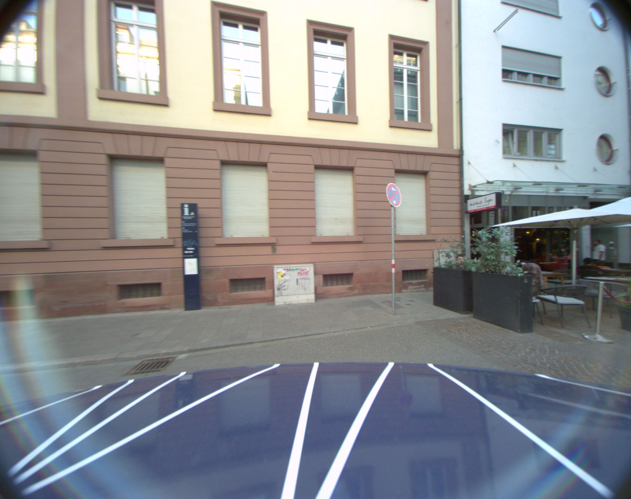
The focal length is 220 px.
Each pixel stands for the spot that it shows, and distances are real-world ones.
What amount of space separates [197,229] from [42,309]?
12.9ft

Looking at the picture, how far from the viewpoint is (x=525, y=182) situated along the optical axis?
8340 mm

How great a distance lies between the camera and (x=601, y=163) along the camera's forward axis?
29.9 ft

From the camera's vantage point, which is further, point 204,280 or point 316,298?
point 316,298

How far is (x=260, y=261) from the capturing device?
251 inches

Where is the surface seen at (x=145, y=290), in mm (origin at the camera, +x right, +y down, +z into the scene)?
(-4554, 1017, 5890)

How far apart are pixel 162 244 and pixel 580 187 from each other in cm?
1520

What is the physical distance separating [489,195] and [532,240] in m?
5.26

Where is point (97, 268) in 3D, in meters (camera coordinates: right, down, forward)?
(-5.50, 0.42, 5.56)

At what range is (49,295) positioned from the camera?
5.32 m

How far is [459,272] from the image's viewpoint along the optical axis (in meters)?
5.71

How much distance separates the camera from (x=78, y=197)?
18.0ft

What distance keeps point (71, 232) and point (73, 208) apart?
0.59m

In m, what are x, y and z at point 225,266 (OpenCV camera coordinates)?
(-2.55, 0.40, 6.19)

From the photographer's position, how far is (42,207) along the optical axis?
5.32 metres

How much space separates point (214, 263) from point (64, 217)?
3581mm

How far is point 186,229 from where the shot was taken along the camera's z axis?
5676 millimetres

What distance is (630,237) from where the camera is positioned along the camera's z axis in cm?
951

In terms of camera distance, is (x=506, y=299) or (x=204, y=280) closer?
(x=506, y=299)

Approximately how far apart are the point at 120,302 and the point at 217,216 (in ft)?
11.0

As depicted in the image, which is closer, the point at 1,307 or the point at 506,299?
the point at 506,299
